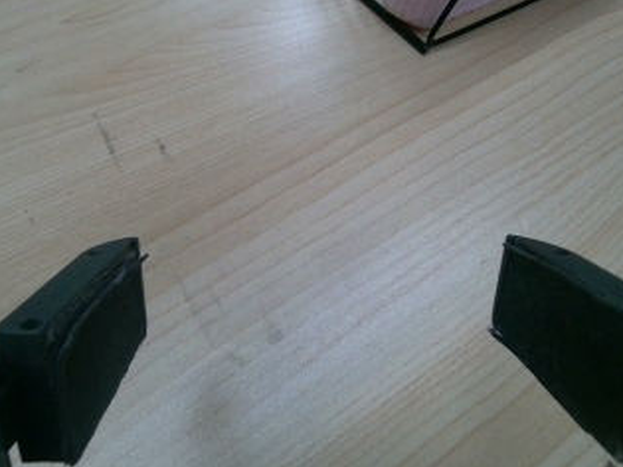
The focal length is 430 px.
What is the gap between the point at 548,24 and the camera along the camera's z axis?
0.819ft

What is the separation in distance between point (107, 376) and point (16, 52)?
0.23m

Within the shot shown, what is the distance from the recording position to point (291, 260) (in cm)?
17.1

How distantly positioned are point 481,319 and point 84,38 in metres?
0.25

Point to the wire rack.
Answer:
(447, 20)

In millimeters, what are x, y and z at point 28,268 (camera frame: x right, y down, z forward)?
(-114, 14, 163)

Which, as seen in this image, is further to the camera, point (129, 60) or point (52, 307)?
point (129, 60)

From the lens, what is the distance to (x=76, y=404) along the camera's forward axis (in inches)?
2.60

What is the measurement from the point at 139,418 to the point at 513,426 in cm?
12.4

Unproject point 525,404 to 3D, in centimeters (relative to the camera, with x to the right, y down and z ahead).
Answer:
(7.1, 5.8, 15.0)

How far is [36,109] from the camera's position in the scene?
202 mm

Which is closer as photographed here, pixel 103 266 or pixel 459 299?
pixel 103 266

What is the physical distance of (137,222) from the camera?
0.575ft

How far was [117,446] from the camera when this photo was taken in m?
0.14

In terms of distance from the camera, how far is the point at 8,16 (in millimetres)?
236

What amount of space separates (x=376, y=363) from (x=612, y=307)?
9.0cm

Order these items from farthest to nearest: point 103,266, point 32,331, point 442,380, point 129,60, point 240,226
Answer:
point 129,60 → point 240,226 → point 442,380 → point 103,266 → point 32,331

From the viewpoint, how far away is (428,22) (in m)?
0.23
